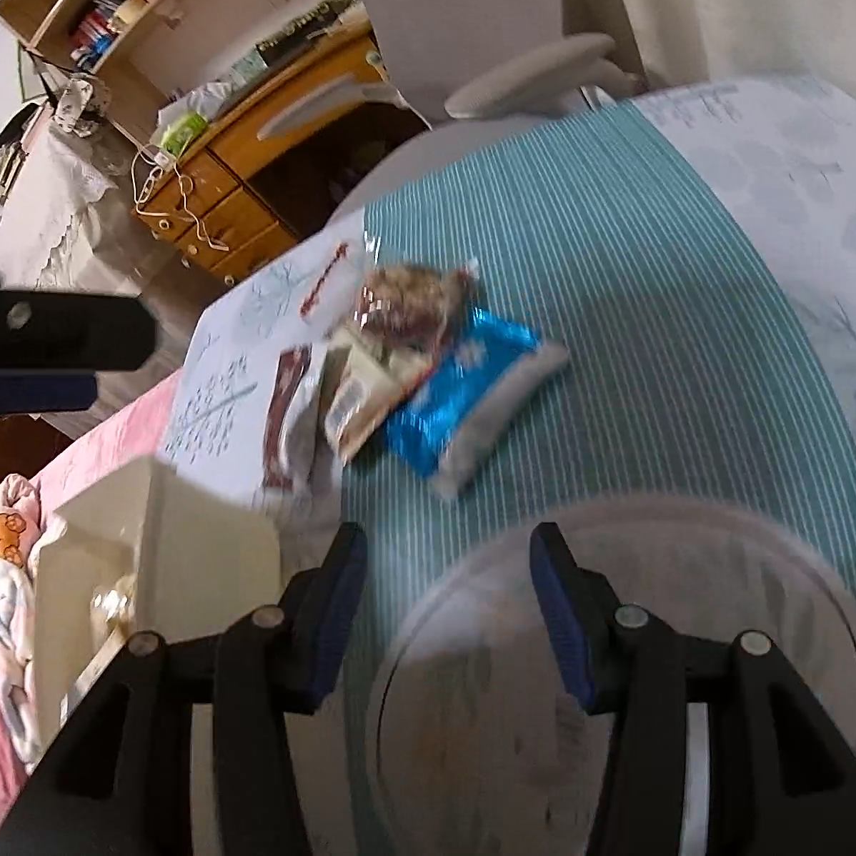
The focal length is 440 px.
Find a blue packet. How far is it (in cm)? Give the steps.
Position in the image: (447, 428)
Edge pixels: (411, 466), (526, 328)
Size in pixels = sqrt((526 - 411)**2 + (466 - 328)**2) = 180 px
Actual size ~ 7.8 cm
Depth = focal length * actual size / size in pixels = 440 * 7.8 / 180 = 19.1 cm
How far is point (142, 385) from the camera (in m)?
1.412
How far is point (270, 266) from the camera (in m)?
0.366
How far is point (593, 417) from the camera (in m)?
0.169
